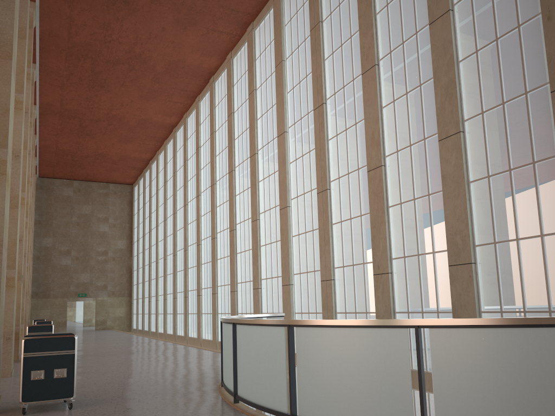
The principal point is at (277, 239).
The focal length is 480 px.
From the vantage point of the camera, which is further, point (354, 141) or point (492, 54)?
point (354, 141)

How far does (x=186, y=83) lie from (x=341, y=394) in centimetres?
2970

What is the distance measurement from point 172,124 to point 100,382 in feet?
97.8

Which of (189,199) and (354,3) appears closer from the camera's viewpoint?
(354,3)

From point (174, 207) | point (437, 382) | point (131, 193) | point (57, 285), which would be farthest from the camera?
point (131, 193)

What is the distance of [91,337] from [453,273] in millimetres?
33438

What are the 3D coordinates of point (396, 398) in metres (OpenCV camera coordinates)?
(1.61, 2.16, 6.51)

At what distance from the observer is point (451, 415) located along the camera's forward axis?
19.9 feet

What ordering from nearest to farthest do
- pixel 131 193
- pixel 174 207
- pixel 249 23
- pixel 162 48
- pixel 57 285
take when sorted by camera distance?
pixel 249 23 < pixel 162 48 < pixel 174 207 < pixel 57 285 < pixel 131 193

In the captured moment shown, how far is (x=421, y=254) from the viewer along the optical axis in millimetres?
14017

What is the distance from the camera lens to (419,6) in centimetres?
1449

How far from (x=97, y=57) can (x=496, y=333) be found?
29530 millimetres

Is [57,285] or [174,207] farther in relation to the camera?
[57,285]

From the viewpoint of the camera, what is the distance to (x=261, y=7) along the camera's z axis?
24.8 metres

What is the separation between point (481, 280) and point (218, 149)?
21.7 meters

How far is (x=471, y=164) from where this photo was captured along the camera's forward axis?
1252 cm

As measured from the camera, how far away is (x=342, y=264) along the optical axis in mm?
17721

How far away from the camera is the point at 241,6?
2466 cm

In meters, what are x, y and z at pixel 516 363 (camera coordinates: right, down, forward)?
(2.87, 1.49, 5.76)

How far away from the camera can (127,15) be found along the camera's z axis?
25126 millimetres

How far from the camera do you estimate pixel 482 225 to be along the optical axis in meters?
12.1

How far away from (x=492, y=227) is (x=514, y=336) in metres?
6.67

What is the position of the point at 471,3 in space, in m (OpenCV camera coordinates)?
(5.14, -6.26, 12.72)
